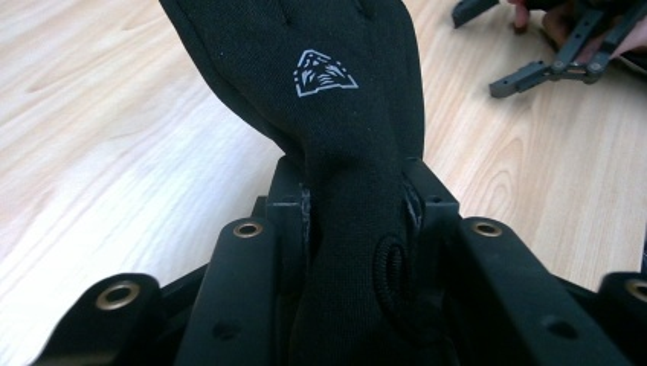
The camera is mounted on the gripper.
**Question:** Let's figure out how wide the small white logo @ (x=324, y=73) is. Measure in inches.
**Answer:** approximately 0.6 inches

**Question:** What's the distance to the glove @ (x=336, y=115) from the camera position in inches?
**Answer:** approximately 3.6 inches

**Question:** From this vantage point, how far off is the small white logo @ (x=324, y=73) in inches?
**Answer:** approximately 3.7 inches

